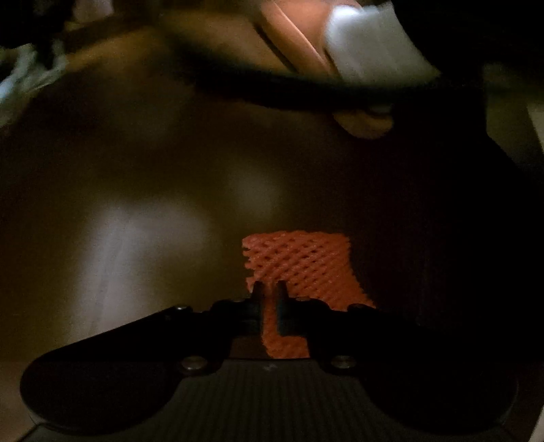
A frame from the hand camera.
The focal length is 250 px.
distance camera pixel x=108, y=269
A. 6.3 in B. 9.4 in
A.

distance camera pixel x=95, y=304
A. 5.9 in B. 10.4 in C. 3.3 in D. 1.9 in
A.

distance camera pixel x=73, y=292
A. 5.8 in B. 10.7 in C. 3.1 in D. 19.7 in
A.

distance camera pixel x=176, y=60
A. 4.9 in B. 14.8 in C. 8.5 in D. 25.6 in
C.

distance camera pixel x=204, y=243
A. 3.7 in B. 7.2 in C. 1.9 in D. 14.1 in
B.

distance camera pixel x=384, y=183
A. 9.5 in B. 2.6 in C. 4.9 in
A.

